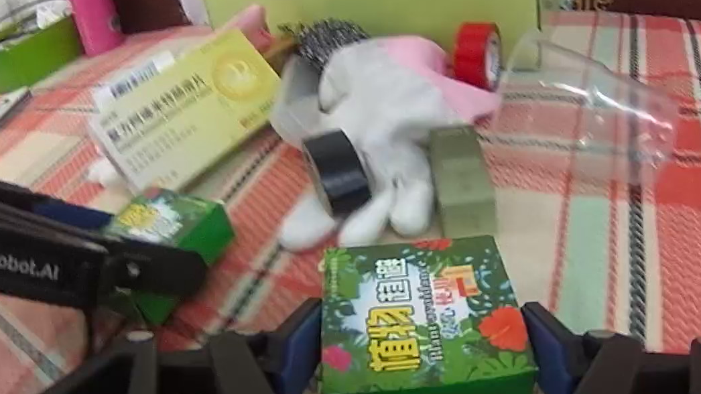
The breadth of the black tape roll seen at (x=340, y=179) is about 2.4 centimeters.
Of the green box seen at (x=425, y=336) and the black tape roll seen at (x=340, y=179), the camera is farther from the black tape roll.
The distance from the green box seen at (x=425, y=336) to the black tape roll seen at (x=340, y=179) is 10.3 centimeters.
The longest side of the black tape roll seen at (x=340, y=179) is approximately 3.8 centimeters.
